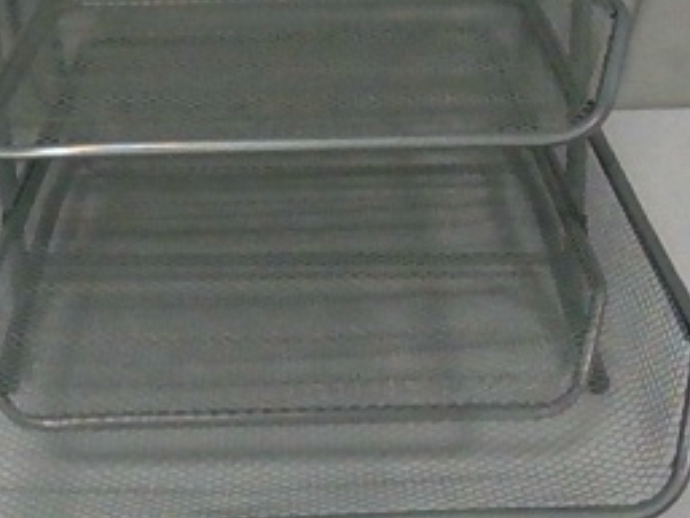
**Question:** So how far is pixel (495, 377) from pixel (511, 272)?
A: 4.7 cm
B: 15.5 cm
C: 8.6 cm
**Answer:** C: 8.6 cm

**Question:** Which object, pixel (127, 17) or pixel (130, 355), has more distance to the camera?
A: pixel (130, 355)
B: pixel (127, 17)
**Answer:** B: pixel (127, 17)

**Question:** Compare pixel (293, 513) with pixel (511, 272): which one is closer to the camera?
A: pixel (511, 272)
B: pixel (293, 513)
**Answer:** B: pixel (293, 513)

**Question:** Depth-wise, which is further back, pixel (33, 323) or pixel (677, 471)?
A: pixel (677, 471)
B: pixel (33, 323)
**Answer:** B: pixel (33, 323)

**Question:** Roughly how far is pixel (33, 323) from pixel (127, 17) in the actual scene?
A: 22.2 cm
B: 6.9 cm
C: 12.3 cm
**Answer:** A: 22.2 cm

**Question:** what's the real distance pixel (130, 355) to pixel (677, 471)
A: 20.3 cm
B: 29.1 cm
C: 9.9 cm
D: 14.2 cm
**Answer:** B: 29.1 cm

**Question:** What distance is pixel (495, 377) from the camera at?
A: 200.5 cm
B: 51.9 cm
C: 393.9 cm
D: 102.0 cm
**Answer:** B: 51.9 cm

